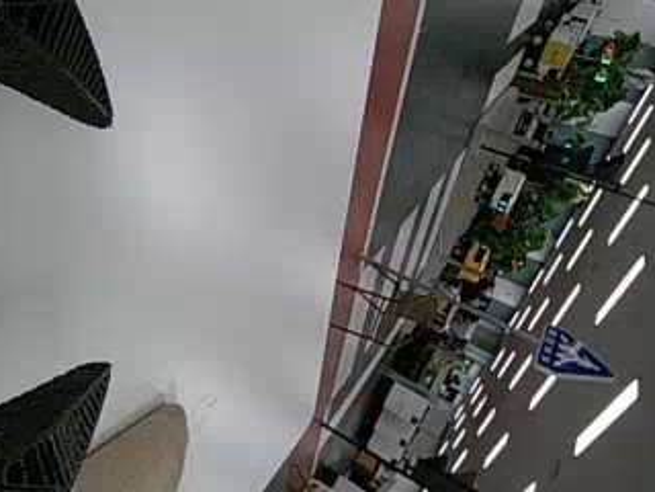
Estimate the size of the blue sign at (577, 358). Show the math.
Real span ~ 48.3 cm
Edges: (539, 346), (610, 370)
Span in pixels = sqrt((610 - 539)**2 + (370 - 346)**2) = 75 px
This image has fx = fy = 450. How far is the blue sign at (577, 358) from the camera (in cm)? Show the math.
Depth = focal length * real span / span in pixels = 450 * 48.3 / 75 = 289.8 cm
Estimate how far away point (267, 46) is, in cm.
32.8
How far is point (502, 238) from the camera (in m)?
8.54
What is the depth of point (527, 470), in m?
5.74
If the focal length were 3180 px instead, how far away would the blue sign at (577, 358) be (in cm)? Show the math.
Depth = focal length * real span / span in pixels = 3180 * 48.3 / 75 = 2047.9 cm
